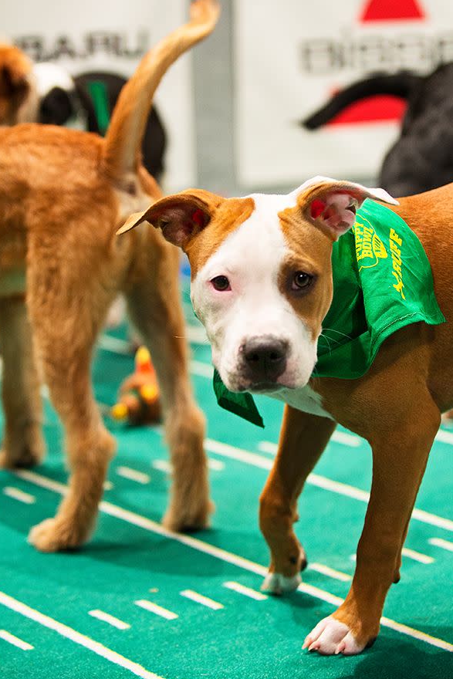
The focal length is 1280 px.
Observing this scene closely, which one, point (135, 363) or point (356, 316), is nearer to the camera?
point (356, 316)

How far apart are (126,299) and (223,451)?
40.9 inches

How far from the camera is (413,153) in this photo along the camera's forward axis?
4780 mm

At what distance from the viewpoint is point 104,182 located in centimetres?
365

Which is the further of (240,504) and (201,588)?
(240,504)

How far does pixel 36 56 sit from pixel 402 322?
4962 millimetres

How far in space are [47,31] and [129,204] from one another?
3792 millimetres

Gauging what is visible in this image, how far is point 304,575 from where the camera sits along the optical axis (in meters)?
3.42

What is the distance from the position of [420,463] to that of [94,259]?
1.26m

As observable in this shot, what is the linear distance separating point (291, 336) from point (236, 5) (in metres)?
5.45

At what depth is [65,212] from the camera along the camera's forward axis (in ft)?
11.9

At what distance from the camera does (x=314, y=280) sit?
8.17 ft

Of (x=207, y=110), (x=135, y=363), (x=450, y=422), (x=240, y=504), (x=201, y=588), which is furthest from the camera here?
(x=207, y=110)

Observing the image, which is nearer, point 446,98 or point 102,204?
point 102,204

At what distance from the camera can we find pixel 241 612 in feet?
10.5

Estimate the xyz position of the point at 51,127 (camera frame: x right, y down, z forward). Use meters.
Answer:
(-0.54, -0.65, 3.92)

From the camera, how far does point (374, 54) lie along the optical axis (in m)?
7.72

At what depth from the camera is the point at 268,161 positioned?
7.58 meters

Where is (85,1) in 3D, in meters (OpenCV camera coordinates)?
(-0.80, -1.91, 7.16)

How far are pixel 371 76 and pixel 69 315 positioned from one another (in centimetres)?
232

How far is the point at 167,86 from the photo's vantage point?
7257 mm

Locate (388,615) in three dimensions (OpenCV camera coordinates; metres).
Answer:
(0.39, 0.66, 3.12)

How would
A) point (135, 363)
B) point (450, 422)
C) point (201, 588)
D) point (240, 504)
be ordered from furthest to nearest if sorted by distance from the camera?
point (135, 363) → point (450, 422) → point (240, 504) → point (201, 588)
